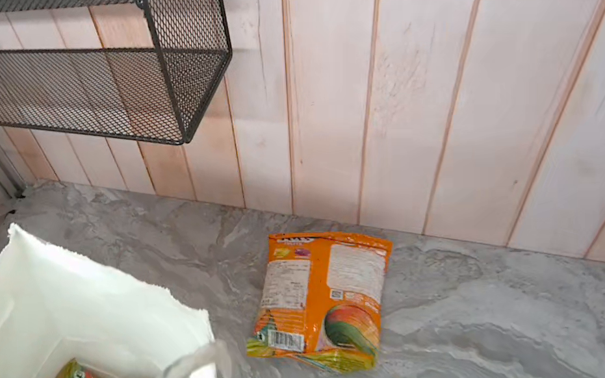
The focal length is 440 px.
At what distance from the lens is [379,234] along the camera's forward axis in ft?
1.89

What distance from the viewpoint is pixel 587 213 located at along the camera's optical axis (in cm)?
50.5

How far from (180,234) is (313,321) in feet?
0.74

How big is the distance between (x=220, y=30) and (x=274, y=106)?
0.408 ft

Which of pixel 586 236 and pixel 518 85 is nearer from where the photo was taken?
pixel 518 85

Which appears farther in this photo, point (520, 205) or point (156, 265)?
point (156, 265)

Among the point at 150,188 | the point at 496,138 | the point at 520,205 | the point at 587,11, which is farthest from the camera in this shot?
the point at 150,188

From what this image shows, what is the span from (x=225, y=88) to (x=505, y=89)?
0.26 m

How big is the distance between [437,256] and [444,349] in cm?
10.3

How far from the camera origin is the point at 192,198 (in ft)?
2.06

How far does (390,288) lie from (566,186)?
0.18 metres

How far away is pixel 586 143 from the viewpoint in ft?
1.50

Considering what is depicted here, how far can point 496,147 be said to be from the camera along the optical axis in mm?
476

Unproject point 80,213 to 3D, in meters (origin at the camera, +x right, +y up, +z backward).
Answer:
(-0.348, -0.035, -0.619)

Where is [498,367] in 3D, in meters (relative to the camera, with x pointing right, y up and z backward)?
(0.170, -0.156, -0.469)

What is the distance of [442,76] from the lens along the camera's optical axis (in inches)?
17.25

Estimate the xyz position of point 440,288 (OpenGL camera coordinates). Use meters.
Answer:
(0.136, -0.100, -0.523)

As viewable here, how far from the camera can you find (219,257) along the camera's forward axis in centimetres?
56.0

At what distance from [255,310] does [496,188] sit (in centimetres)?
27.4

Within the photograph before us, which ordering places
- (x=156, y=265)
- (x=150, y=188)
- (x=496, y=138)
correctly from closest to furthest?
(x=496, y=138)
(x=156, y=265)
(x=150, y=188)

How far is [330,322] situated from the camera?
0.46m

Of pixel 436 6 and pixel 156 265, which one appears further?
pixel 156 265

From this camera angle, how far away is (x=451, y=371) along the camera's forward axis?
0.47m
